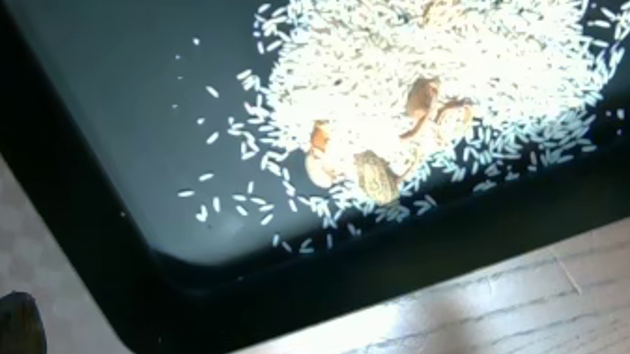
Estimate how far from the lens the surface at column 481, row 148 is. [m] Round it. 0.26
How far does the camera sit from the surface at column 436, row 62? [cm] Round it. 24
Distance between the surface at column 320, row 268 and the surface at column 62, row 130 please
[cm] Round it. 13
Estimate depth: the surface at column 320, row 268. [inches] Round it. 11
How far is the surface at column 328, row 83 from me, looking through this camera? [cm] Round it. 25
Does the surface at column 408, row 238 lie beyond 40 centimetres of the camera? Nope.
